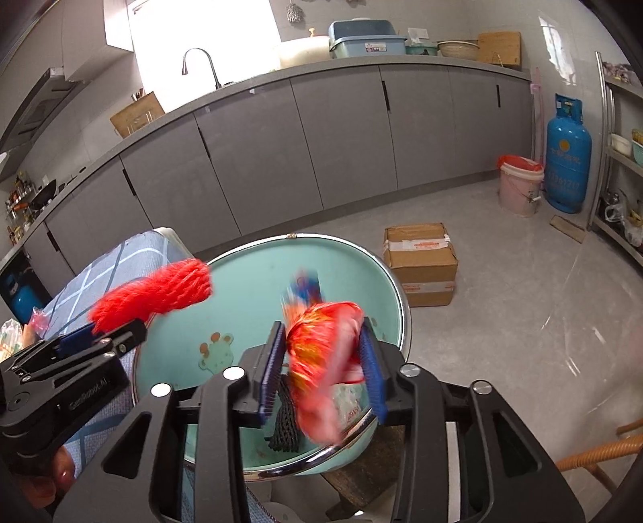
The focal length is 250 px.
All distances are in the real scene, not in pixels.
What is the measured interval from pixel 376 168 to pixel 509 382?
3.463 feet

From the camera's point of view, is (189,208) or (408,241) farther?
(189,208)

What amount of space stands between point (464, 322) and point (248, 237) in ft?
3.38

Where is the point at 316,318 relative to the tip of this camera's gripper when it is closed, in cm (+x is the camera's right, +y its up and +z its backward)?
(-0.2, 1.2, 2.1)

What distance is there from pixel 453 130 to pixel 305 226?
97.8 cm

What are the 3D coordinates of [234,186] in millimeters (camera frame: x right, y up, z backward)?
(-382, 353, -1048)

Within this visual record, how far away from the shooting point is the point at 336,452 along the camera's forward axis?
3.48 inches

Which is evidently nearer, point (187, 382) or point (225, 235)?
point (187, 382)

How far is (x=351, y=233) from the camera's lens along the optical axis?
1.14 meters

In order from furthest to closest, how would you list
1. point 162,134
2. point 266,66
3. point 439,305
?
1. point 266,66
2. point 162,134
3. point 439,305

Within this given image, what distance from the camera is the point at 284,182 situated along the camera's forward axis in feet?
3.58

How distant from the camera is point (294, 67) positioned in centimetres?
77.7

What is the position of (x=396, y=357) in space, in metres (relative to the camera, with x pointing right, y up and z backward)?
(0.029, -0.035, -0.085)

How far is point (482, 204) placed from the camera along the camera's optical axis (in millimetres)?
1095

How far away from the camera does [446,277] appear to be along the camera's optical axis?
0.64 m

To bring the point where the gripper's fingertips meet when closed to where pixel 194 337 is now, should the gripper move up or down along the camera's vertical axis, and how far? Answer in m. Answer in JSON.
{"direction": "down", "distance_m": 0.041}

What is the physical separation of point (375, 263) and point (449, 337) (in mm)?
583

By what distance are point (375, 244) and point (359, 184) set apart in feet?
1.09

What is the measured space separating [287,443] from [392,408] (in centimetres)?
26.5

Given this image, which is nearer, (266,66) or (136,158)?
(136,158)

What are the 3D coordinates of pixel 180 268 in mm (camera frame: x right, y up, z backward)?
(-100, -3, -162)

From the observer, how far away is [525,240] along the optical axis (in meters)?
0.81

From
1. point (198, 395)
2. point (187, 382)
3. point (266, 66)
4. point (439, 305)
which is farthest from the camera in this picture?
point (266, 66)

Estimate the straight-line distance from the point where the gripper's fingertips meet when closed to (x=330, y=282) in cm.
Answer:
11.9

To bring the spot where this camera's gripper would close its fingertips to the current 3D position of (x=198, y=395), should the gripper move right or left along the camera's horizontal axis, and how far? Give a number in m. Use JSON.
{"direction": "left", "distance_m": 0.041}

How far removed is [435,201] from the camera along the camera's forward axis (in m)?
1.20

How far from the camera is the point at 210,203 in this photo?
1.07m
